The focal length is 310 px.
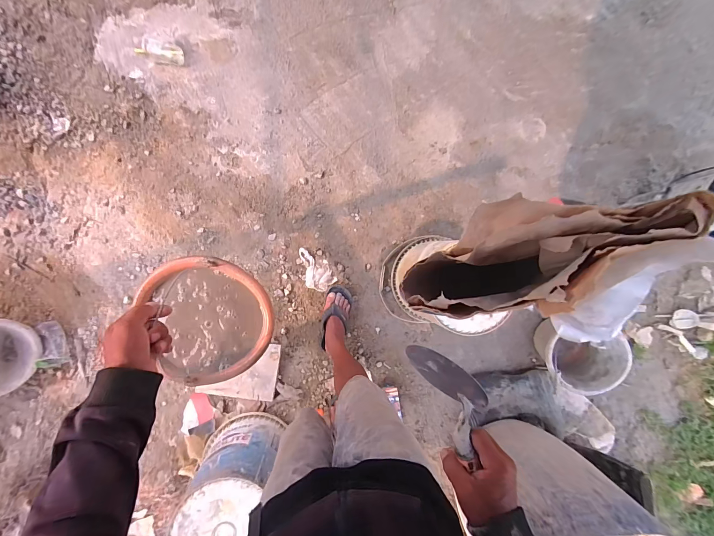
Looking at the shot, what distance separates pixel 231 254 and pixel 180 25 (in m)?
0.933

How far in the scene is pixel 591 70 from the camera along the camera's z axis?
131.9cm

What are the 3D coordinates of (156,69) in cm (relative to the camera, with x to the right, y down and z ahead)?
(-78.9, -78.4, 122.3)

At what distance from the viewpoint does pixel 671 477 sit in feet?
4.136

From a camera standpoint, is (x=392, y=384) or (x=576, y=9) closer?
(x=392, y=384)

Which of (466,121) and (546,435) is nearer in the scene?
(546,435)

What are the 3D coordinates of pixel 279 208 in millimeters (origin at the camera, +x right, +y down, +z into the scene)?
(-298, -229, 1199)

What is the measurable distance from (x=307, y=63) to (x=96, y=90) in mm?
816

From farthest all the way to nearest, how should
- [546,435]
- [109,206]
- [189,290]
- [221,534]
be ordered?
[109,206], [546,435], [221,534], [189,290]

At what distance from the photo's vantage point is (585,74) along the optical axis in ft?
4.297

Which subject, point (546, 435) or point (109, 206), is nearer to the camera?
point (546, 435)

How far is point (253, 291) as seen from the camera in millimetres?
621

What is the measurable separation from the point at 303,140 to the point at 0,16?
1.201 m

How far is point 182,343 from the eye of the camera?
1.996 ft

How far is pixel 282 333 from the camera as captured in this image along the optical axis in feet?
3.781

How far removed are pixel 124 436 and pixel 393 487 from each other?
14.68 inches

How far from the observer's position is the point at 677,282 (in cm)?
125.5

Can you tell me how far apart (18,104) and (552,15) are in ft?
7.218

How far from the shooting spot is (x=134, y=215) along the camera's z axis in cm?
116.1

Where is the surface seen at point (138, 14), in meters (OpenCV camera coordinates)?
(-0.856, -0.994, 1.215)

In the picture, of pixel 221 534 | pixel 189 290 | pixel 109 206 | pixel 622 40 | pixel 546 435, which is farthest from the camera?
pixel 622 40

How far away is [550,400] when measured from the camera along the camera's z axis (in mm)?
1167

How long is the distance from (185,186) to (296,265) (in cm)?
52.1
